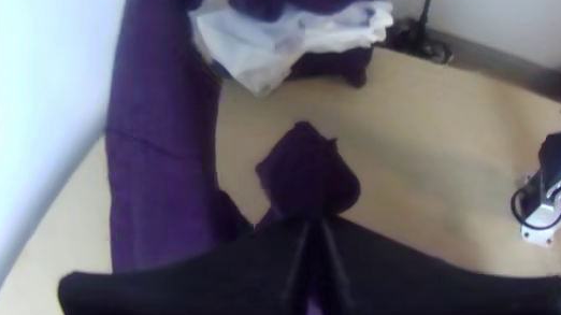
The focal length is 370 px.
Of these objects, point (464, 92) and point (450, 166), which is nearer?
point (450, 166)

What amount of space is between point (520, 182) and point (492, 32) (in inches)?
64.19

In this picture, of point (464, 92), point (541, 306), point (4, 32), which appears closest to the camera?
point (541, 306)

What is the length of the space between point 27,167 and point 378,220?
55.3cm

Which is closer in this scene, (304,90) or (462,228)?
(462,228)

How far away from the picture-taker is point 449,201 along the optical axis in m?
0.467

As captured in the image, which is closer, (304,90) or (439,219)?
(439,219)

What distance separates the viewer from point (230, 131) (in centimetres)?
55.8

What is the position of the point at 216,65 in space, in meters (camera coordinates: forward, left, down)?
(0.643, 0.116, -0.163)

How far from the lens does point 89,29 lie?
1.840 feet

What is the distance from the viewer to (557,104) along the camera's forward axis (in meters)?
0.556

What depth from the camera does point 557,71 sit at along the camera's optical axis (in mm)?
1679

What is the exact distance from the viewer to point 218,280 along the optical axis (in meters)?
0.054

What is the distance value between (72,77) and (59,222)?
247mm

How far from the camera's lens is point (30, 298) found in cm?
40.5

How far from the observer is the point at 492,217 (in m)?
0.447

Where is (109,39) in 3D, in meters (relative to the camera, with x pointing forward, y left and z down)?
(0.613, 0.324, -0.211)

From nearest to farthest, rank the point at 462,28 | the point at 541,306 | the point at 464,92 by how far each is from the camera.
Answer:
the point at 541,306 < the point at 464,92 < the point at 462,28

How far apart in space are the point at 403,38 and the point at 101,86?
1693mm

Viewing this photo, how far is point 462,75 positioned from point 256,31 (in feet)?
1.249

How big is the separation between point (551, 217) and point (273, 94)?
464 mm

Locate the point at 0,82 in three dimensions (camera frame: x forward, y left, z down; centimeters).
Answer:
(42.4, 41.7, -9.8)

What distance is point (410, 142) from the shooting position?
20.85 inches
